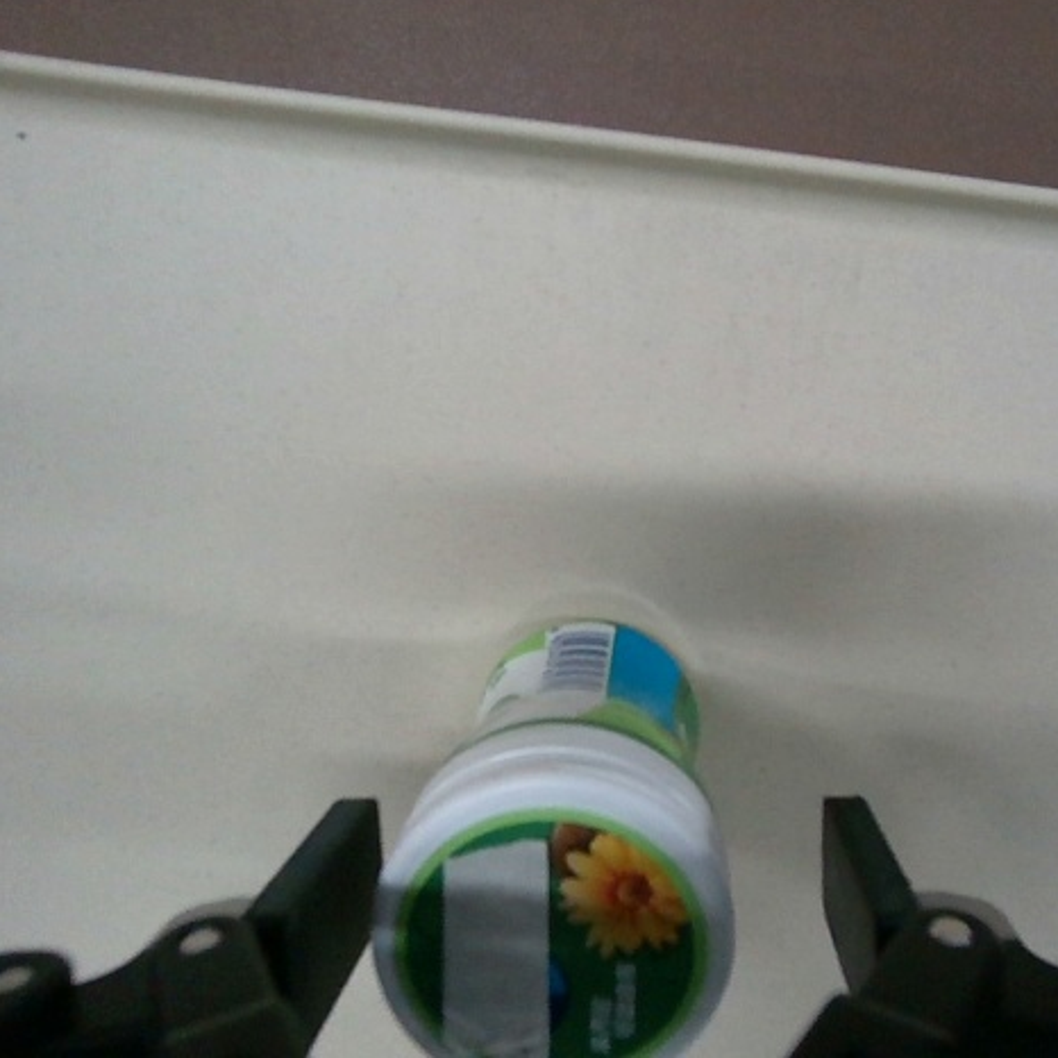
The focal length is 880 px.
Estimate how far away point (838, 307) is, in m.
0.193
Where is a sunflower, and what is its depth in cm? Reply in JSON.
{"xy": [620, 893], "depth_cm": 12.1}
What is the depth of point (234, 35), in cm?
18.1
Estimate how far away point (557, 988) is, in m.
0.123
